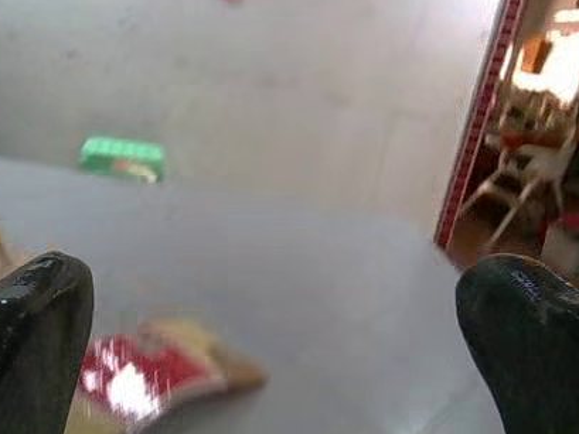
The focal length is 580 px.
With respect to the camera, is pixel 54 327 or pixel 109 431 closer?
pixel 54 327

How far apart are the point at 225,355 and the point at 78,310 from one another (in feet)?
1.146

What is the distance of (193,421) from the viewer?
35.5 cm

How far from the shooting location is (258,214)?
2.838 feet

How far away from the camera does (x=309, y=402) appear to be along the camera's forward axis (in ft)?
1.344

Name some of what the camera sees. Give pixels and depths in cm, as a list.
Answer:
- packet [146, 385]: 34.8 cm

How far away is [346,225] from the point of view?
88.9cm

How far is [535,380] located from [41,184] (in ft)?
2.785

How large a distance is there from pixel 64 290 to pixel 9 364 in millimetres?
21

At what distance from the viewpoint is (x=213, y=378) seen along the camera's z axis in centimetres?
37.3

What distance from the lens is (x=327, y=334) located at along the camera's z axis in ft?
1.703

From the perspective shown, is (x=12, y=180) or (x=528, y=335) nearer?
(x=528, y=335)

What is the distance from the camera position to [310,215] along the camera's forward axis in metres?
0.899

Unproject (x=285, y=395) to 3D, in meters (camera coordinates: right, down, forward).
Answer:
(-0.004, 0.128, 0.410)

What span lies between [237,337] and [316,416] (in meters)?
0.110

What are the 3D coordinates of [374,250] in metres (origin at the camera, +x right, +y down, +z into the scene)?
(0.117, 0.048, 0.822)

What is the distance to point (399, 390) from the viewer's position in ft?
1.481

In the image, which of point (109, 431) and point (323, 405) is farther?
point (323, 405)
